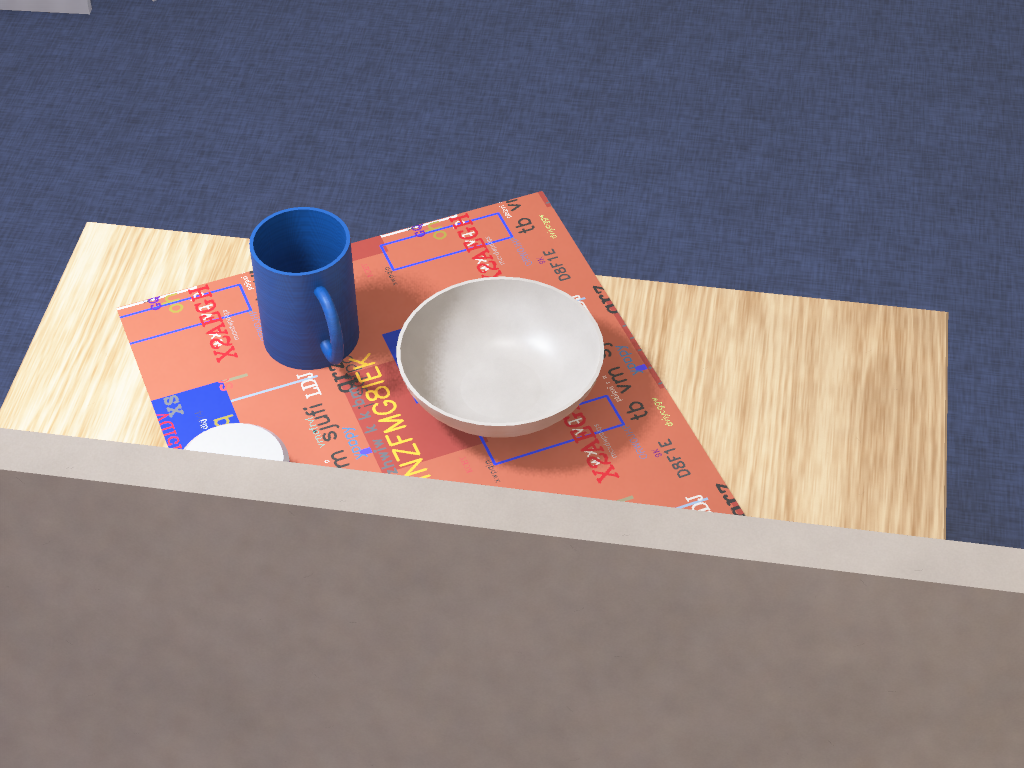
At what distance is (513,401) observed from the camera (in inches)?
60.37

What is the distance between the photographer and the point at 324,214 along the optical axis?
153.7cm

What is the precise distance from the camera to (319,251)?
1.571m

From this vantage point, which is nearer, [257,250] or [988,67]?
[257,250]

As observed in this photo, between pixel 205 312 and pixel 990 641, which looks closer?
pixel 990 641

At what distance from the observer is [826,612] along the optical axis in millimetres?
703

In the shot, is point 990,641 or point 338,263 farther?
point 338,263

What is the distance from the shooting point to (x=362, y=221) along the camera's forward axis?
2658 mm

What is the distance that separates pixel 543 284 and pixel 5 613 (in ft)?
2.695

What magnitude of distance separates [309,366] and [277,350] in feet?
0.095

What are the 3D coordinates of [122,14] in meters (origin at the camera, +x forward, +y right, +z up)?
(2.989, -0.606, 0.574)

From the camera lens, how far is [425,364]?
5.061 ft

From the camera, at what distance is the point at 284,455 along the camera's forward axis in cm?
145.7

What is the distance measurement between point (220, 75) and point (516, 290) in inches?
56.65

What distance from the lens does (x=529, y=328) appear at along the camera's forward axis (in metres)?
1.572

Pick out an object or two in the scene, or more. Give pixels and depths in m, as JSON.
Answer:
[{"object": "mug", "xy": [310, 301], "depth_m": 1.509}]

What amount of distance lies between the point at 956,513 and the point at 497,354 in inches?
36.37

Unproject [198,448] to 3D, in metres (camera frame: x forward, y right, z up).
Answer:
(1.461, -0.238, -0.049)
